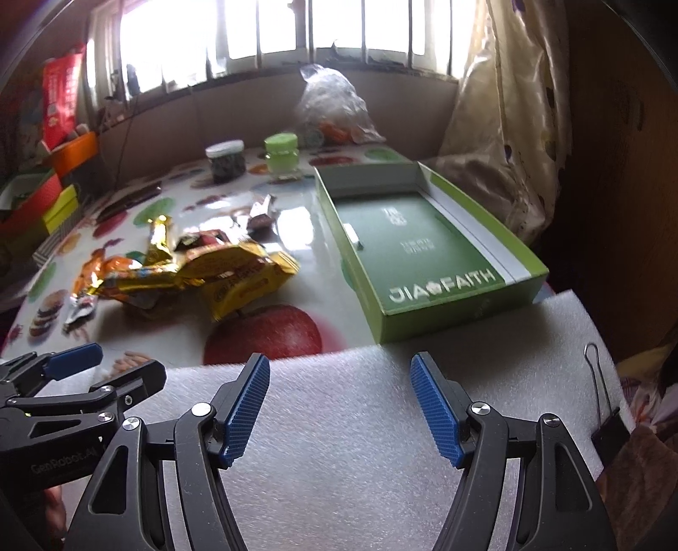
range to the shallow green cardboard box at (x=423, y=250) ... 9 inches
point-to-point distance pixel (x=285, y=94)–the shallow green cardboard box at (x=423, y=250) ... 24 inches
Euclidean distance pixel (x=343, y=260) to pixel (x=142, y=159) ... 28 inches
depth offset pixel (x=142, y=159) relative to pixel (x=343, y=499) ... 17 inches
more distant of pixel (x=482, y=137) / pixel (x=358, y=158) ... pixel (x=482, y=137)
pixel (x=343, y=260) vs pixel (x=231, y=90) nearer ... pixel (x=343, y=260)
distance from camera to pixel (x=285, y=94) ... 21 inches
